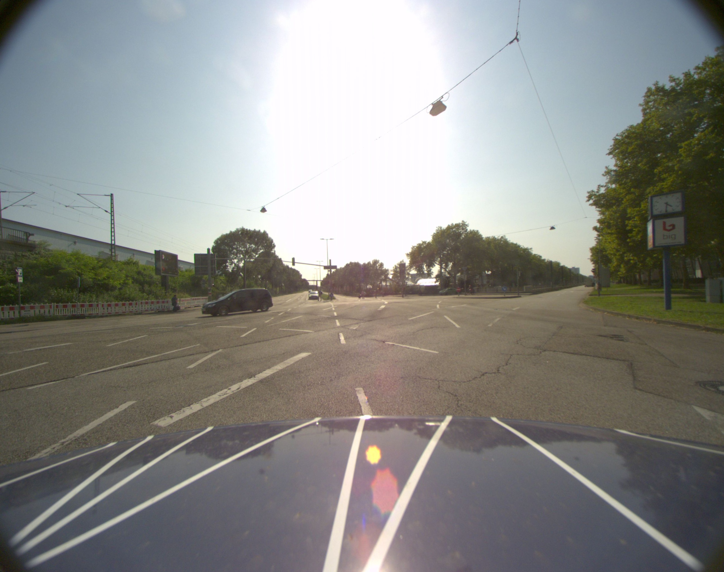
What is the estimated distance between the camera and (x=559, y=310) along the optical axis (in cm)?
1496

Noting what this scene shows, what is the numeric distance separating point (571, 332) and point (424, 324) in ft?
15.8

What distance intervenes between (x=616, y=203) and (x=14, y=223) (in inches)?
3376

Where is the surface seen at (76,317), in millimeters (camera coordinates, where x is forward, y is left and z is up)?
(17940, 20217, -2062)

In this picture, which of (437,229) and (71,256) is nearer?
(71,256)

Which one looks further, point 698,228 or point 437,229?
point 437,229

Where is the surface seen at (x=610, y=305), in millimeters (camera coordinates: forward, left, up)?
(15428, -14984, -988)

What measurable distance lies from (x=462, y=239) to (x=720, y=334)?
184 feet

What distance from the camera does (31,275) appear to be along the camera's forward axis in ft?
63.7

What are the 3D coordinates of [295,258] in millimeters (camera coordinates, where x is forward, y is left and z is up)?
(35887, 9528, 4273)

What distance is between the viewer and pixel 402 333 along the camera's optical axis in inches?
328

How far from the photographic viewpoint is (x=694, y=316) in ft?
33.6

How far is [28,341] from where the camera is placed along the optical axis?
970 centimetres

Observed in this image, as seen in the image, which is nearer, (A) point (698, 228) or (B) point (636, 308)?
(B) point (636, 308)

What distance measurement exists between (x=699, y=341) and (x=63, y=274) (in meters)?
36.5

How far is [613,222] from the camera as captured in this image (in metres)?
20.5

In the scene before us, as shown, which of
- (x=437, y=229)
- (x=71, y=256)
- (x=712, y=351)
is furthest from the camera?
(x=437, y=229)

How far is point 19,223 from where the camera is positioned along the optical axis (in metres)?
44.9

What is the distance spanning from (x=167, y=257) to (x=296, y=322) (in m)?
27.6

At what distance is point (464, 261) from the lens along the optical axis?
187ft

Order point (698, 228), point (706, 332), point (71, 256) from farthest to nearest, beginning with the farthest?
1. point (71, 256)
2. point (698, 228)
3. point (706, 332)

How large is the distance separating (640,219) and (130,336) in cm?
3060

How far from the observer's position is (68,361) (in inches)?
242
